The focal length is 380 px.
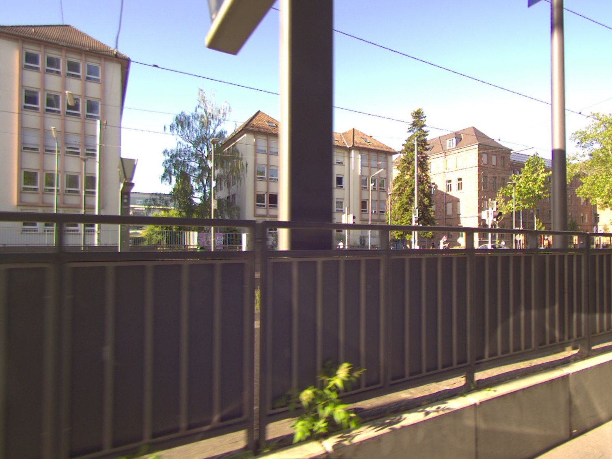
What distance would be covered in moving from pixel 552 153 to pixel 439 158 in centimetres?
6653

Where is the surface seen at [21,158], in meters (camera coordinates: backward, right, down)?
(-31.94, -23.20, -5.62)

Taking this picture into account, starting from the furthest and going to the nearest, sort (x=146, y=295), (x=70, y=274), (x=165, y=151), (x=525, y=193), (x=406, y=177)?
(x=406, y=177), (x=165, y=151), (x=525, y=193), (x=70, y=274), (x=146, y=295)

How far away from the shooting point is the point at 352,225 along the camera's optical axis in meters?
1.91

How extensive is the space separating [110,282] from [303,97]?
30.2 feet

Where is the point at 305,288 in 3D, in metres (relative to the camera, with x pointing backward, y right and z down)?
(-10.49, 0.00, 1.58)

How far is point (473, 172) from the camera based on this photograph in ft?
194

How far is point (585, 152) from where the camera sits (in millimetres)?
49136

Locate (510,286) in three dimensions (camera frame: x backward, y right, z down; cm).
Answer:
(-259, 144, 39)

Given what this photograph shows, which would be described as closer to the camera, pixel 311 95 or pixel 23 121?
pixel 311 95

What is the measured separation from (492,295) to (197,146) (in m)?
43.6

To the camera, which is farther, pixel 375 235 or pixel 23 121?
pixel 23 121

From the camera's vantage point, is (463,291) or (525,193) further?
(525,193)

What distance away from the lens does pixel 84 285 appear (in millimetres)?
9322

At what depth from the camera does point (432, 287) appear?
2156mm

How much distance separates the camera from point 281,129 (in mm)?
1920

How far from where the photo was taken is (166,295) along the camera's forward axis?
29.6 ft

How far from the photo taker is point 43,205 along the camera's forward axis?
107 feet

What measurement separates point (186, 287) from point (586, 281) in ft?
30.7

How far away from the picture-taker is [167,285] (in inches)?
403

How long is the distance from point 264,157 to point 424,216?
21.1 meters

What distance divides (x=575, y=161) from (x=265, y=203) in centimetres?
4472

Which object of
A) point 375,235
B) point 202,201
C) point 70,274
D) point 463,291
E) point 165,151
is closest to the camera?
point 375,235
